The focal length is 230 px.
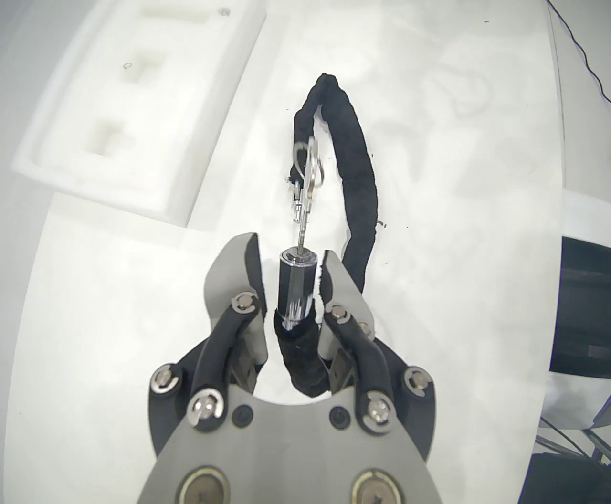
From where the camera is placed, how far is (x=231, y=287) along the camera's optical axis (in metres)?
0.088

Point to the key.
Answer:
[308, 182]

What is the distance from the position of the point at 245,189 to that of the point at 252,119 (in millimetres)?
86

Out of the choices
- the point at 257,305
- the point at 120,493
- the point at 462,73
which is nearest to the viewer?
the point at 257,305

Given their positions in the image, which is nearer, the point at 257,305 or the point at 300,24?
the point at 257,305

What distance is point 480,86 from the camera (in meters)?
0.258

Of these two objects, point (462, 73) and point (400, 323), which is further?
point (462, 73)

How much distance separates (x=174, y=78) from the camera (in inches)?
9.33

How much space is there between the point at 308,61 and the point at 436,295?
309 millimetres

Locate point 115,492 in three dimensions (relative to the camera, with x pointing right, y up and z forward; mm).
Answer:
(-194, -259, 218)

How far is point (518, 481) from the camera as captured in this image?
0.205 metres

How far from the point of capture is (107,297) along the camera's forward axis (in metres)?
0.242

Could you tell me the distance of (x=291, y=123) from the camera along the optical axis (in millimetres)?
260

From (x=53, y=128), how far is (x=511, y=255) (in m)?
0.523

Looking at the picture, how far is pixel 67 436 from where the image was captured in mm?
225

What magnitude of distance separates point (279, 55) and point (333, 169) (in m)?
0.165

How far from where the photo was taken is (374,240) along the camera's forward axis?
0.241 metres

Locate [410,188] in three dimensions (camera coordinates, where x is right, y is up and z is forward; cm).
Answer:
(13.0, 7.4, 24.7)
